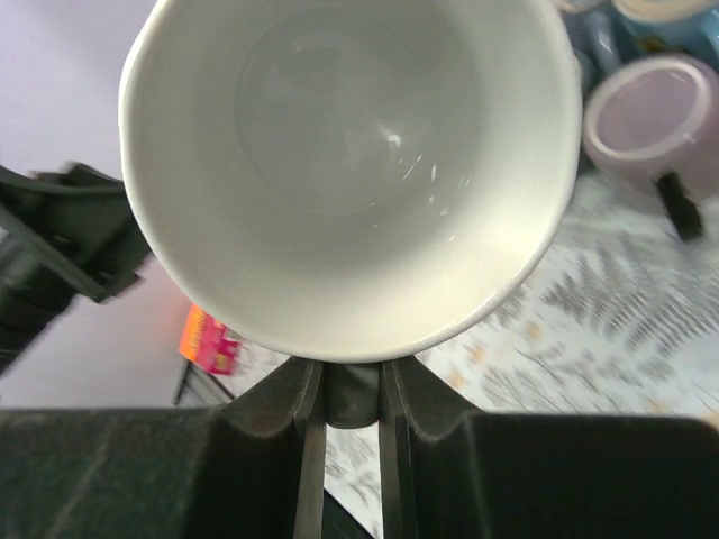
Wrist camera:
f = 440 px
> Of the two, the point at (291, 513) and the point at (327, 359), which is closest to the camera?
point at (291, 513)
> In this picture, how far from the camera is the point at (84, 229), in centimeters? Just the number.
24.9
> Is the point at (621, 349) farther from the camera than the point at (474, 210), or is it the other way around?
point at (621, 349)
